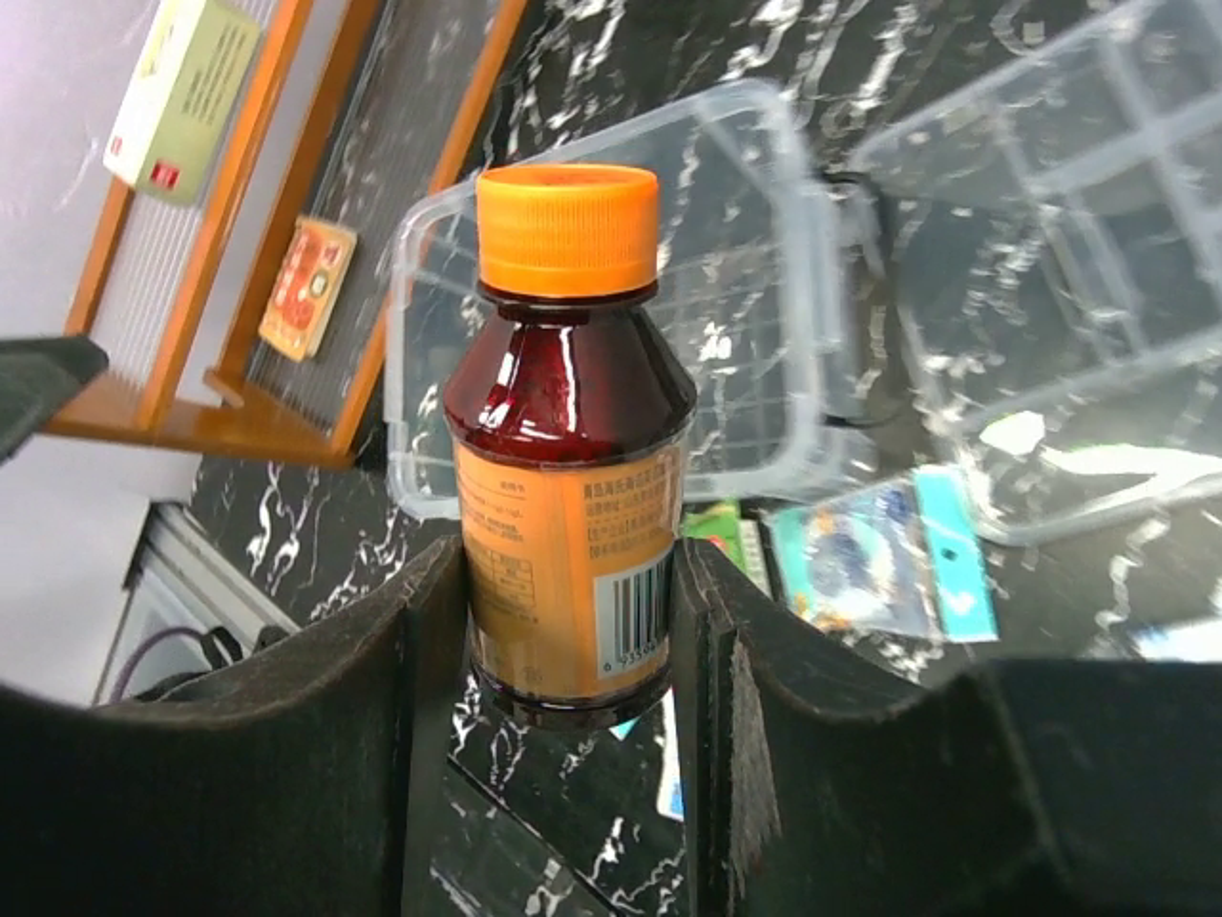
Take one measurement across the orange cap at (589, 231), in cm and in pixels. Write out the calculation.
True size ≈ 2.7 cm
Endpoints: (478, 231), (657, 231)
Size in the image = 657 − 478 = 179 px
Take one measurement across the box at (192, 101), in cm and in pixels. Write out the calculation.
True size ≈ 5.5 cm
Endpoints: (133, 78), (227, 115)
Size in the image = √((227 − 133)² + (115 − 78)²) = 101 px
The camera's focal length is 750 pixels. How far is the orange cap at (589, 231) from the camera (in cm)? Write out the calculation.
Depth = focal length × true size ÷ size in the image = 750 × 2.7 ÷ 179 = 11.3 cm
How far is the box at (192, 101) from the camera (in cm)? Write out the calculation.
Depth = focal length × true size ÷ size in the image = 750 × 5.5 ÷ 101 = 40.8 cm
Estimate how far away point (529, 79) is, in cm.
52.0
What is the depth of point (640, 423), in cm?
11.7
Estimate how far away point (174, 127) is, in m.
0.406
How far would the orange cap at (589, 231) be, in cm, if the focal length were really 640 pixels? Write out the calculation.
Depth = focal length × true size ÷ size in the image = 640 × 2.7 ÷ 179 = 9.7 cm
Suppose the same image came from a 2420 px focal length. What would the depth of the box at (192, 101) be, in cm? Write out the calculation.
Depth = focal length × true size ÷ size in the image = 2420 × 5.5 ÷ 101 = 131.8 cm
